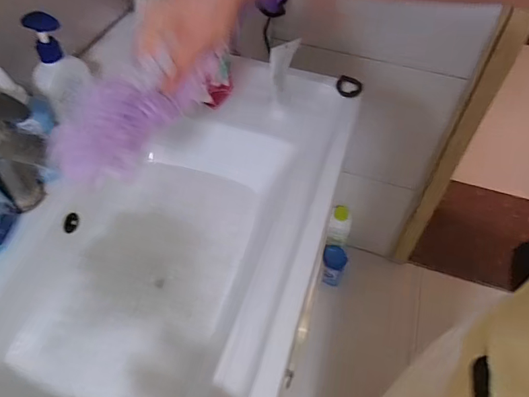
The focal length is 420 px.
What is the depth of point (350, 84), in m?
0.75
